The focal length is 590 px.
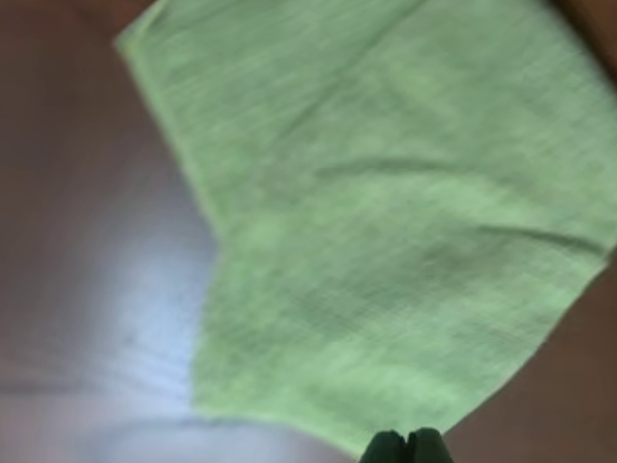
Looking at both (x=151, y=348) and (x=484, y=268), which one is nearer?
(x=484, y=268)

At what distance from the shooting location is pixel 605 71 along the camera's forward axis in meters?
0.27

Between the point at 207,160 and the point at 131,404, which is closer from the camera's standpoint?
the point at 207,160

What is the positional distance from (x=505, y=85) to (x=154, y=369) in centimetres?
23.3

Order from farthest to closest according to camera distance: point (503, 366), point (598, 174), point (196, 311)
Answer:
1. point (196, 311)
2. point (503, 366)
3. point (598, 174)

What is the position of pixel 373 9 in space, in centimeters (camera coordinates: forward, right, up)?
(27.9, 3.1, 10.4)

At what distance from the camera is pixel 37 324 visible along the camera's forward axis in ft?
1.11

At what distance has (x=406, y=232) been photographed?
0.915 feet

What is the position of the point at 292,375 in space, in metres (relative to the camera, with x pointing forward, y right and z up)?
(0.306, -0.007, -0.075)

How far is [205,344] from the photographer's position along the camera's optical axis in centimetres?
31.6

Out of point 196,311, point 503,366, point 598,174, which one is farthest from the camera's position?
point 196,311

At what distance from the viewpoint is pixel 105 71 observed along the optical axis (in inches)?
12.07

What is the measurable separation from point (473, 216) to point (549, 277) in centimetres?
4.9

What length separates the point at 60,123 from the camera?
315mm

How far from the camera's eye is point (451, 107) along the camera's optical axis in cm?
26.1

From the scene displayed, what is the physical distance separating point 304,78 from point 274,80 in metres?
0.01

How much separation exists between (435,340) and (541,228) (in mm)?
76

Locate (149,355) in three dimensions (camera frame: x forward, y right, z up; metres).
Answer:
(0.329, -0.084, -0.067)

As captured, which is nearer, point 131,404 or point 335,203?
point 335,203

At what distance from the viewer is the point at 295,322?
0.30 metres

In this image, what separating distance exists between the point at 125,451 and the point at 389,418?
151 millimetres

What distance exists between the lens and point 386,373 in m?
0.30

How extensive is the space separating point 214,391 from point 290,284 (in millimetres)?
77
